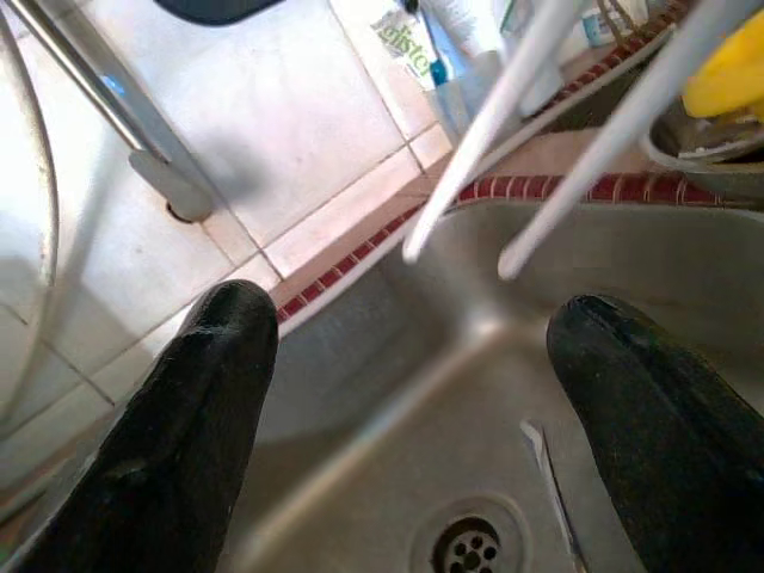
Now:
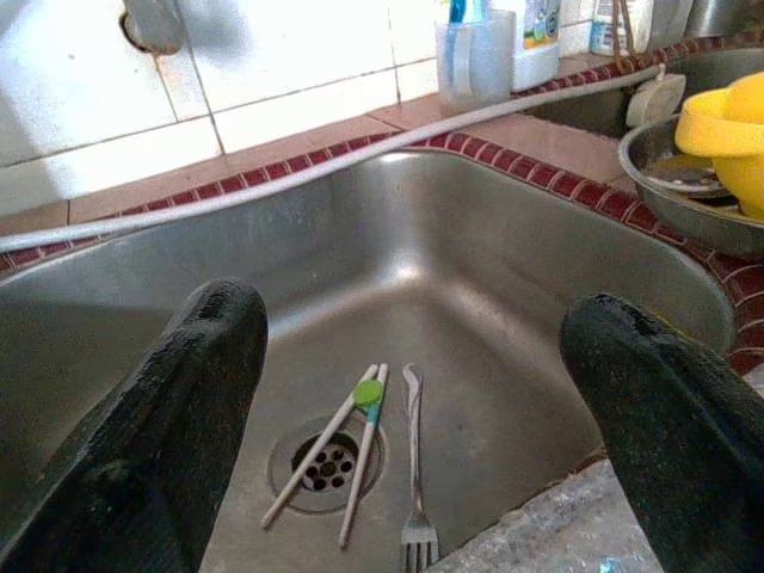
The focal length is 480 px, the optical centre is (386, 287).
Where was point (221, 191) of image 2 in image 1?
[286, 316]
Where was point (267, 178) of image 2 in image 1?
[323, 288]
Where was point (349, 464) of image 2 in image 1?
[492, 550]
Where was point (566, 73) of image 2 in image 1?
[573, 77]
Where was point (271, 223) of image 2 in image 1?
[341, 328]
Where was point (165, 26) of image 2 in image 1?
[196, 198]
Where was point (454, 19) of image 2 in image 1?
[439, 82]
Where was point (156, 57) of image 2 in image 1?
[203, 223]
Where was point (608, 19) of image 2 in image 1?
[596, 11]
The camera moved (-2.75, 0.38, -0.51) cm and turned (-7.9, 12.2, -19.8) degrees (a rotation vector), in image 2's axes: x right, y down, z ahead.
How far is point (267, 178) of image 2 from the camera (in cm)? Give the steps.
In image 1: (323, 288)
Lens distortion: small
Without the rotation = (323, 288) rotated by (7.9, -12.2, 19.8) degrees = (230, 180)
Parallax in x = 230 − 267 = -37 px
Pixels from centre = 230 − 386 = -156 px
Depth = (focal length × move right − pixels from centre × move ahead) / parallax = (480 × (-2.75) − (-156) × (-0.51)) / (-37) = (-1320 − 79.56) / (-37) = -1399.56 / (-37) = 37.8 cm
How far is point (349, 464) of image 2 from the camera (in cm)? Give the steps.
In image 1: (492, 550)
Lens distortion: small
Without the rotation = (492, 550) rotated by (7.9, -12.2, 19.8) degrees = (309, 471)
Parallax in x = 309 − 349 = -40 px
Pixels from centre = 309 − 386 = -77 px
Depth = (focal length × move right − pixels from centre × move ahead) / parallax = (480 × (-2.75) − (-77) × (-0.51)) / (-40) = (-1320 − 39.27) / (-40) = -1359.27 / (-40) = 34.0 cm
